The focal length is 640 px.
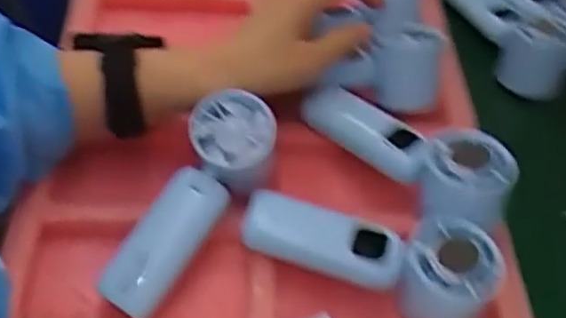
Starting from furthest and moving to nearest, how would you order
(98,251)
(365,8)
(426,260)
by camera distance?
(365,8) > (98,251) > (426,260)

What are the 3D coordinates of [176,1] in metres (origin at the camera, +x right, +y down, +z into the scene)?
(-0.095, -0.141, 0.566)

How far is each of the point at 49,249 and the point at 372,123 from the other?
9.25 inches

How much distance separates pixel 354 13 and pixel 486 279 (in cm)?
21.4

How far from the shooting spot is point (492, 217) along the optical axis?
40.1 centimetres

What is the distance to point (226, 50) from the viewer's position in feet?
1.399

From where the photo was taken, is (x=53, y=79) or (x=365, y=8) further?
(x=365, y=8)

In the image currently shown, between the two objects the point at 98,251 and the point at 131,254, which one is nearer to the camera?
the point at 131,254

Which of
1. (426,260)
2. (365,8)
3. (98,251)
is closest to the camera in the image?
(426,260)

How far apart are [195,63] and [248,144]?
71mm

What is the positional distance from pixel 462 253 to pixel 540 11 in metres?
0.268

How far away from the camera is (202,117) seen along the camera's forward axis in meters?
0.414

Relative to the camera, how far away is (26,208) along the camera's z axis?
42.3 centimetres

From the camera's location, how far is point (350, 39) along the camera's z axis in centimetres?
45.9

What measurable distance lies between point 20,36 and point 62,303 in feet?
0.571

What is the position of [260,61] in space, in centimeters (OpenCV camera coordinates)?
(-1.5, -6.4, 42.1)

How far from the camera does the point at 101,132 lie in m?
0.448

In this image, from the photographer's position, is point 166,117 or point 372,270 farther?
point 166,117

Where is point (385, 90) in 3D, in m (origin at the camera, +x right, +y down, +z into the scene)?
(0.078, -0.053, 0.493)

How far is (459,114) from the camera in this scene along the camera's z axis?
0.511 metres

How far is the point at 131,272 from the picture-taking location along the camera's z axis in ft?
1.263

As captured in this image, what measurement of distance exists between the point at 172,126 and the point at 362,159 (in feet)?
0.447

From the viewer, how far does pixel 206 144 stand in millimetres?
405
